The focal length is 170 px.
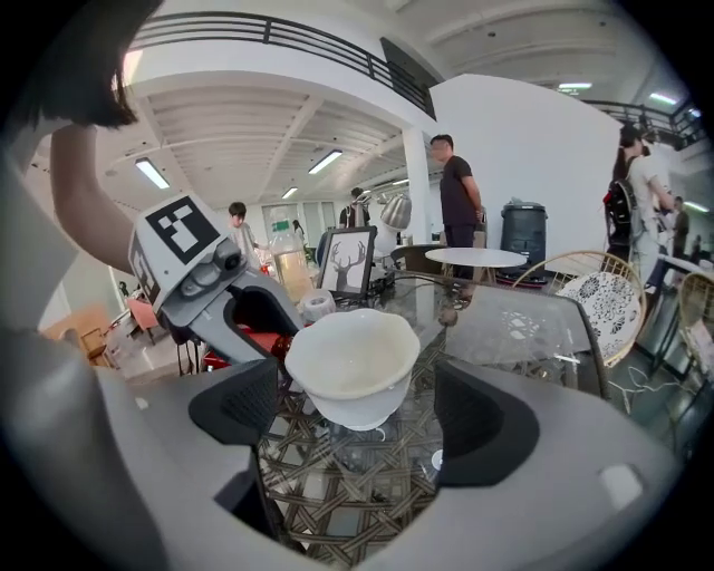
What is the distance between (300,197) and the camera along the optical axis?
15.648 feet

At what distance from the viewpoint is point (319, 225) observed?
512.3cm

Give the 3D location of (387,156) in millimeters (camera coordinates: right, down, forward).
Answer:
(810, -3069, 3606)

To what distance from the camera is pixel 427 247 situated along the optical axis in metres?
1.08

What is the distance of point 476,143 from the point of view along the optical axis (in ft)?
6.41

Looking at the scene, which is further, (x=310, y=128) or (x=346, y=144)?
(x=346, y=144)

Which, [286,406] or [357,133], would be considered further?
[357,133]

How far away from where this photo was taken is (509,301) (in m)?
0.30

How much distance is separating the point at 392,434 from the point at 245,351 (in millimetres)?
157

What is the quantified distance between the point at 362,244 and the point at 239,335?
368 millimetres

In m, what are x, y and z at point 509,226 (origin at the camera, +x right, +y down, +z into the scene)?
(1.963, -0.678, 1.652)

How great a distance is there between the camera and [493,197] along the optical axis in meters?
2.05

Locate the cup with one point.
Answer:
[351,365]

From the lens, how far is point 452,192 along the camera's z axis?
1311 millimetres

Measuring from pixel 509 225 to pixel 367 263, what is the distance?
2382 millimetres

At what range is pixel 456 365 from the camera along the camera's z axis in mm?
69

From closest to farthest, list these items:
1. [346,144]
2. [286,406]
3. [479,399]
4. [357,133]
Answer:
1. [479,399]
2. [286,406]
3. [357,133]
4. [346,144]

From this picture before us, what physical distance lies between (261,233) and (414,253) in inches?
201.24
